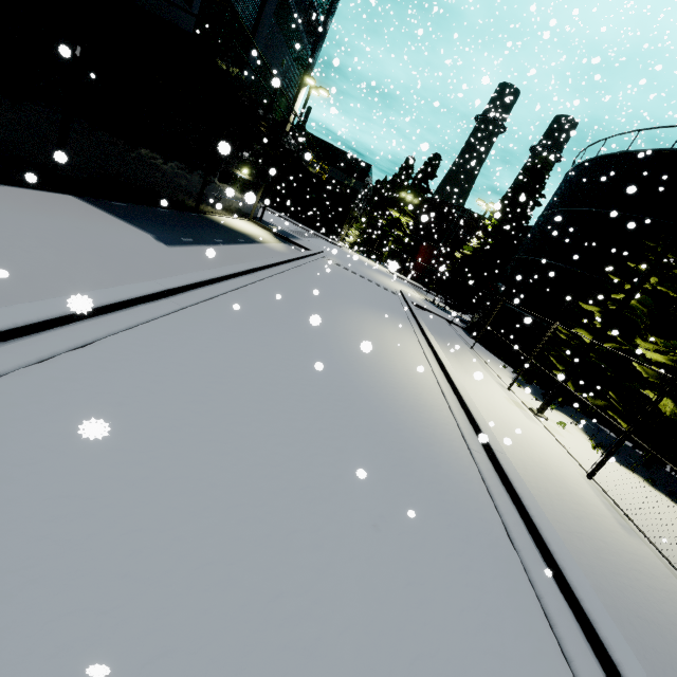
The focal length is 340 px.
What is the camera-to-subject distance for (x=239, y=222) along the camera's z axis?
21266 mm

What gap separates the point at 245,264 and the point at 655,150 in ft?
64.7

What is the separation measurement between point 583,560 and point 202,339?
7.47m

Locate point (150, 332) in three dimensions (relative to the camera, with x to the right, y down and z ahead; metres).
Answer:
(-3.04, -0.09, 5.48)

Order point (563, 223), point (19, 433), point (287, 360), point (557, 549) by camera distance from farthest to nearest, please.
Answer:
point (563, 223), point (287, 360), point (557, 549), point (19, 433)

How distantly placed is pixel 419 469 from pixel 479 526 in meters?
1.12

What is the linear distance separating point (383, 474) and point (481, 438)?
7.18 ft

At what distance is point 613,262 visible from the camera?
1633cm

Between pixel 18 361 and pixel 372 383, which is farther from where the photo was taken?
pixel 372 383

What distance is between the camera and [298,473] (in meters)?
4.17

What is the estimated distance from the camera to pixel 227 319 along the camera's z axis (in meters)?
7.34

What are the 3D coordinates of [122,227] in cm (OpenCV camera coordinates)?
(-597, -305, 934)

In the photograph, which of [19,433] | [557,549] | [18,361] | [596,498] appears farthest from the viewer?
[596,498]

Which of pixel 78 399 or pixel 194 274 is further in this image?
pixel 194 274

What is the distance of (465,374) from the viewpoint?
13797mm

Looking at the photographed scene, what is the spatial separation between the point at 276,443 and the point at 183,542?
173cm

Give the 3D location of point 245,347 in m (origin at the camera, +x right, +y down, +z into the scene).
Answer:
(-1.79, 0.17, 6.56)

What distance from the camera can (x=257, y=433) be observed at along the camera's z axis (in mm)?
4469

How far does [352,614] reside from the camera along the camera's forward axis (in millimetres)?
2947

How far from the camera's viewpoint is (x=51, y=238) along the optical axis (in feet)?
22.2

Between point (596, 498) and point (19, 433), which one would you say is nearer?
point (19, 433)

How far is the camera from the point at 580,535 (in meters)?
6.11

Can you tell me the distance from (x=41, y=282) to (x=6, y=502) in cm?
463
